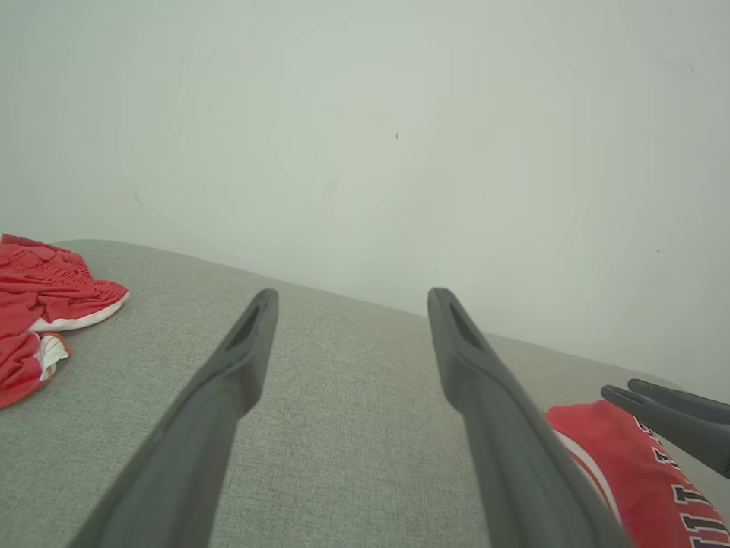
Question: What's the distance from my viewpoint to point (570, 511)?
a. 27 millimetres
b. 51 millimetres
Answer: b

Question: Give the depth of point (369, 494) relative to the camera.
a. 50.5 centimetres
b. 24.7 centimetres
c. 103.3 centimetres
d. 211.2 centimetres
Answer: b

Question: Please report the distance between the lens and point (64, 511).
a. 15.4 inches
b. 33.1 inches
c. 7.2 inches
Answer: c

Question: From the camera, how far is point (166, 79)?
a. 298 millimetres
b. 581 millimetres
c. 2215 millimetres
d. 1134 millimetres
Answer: b

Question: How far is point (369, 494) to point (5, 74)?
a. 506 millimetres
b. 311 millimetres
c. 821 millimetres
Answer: c

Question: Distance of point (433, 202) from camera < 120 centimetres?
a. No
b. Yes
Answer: b

